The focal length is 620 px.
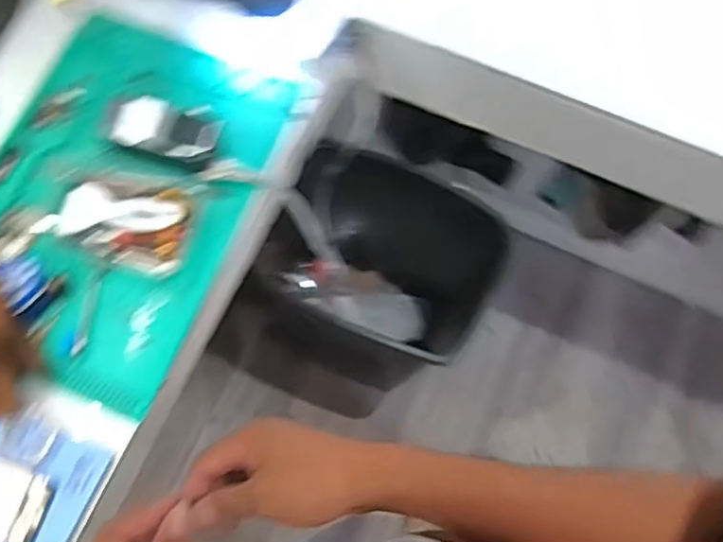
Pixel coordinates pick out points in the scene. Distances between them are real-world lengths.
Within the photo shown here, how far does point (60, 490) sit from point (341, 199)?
2.733ft

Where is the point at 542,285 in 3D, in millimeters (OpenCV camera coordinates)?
(442, 39, 1599)

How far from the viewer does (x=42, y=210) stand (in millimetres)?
655

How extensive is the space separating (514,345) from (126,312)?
1.04 meters

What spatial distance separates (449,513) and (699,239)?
3.945ft

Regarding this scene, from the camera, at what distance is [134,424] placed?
1.980 feet

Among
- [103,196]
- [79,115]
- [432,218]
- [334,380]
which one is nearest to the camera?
[103,196]

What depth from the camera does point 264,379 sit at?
4.608 feet

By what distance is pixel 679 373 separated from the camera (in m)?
1.58

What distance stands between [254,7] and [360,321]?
0.79 metres

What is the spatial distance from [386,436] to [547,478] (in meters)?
1.06

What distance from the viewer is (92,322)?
63.5 centimetres

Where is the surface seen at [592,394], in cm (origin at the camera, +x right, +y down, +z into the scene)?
(52.0, 28.5, 146.5)

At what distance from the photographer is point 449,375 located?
1.41m

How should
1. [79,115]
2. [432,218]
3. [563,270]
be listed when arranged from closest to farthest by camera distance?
1. [79,115]
2. [432,218]
3. [563,270]

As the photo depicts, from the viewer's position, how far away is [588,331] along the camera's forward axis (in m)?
1.60

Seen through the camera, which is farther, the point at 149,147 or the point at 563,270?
the point at 563,270

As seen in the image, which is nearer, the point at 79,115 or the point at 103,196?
the point at 103,196

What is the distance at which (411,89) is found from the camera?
2.852ft

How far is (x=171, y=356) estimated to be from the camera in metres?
0.64

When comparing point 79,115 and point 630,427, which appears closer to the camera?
point 79,115

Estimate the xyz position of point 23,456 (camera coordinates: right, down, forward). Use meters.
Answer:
(-0.335, 0.184, 0.570)

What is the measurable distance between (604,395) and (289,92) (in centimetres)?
107.5
